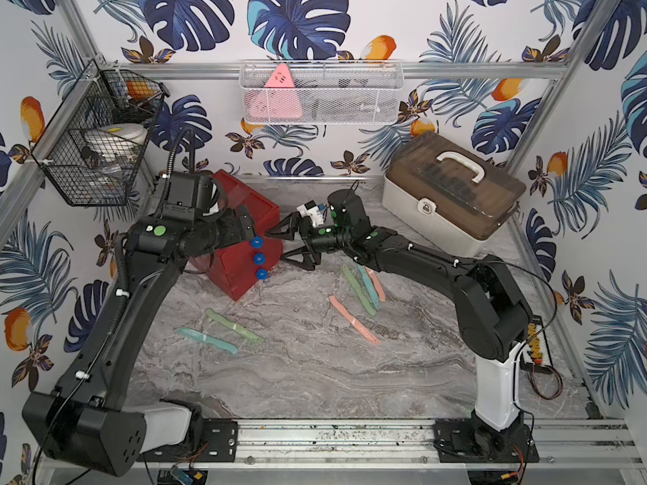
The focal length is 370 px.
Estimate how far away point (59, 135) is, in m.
0.77
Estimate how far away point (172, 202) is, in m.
0.55
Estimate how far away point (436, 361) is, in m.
0.87
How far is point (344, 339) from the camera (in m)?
0.90
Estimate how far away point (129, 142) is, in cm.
81.9
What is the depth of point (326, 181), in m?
1.27
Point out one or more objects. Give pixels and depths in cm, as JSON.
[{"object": "pink triangle item", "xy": [278, 103], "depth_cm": 89.4}, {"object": "black wire basket", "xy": [93, 152], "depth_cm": 84.1}]
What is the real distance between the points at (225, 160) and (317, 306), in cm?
58.4
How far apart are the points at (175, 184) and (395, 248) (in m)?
0.38
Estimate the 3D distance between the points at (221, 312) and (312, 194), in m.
0.47
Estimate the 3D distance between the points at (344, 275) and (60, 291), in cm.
67.9
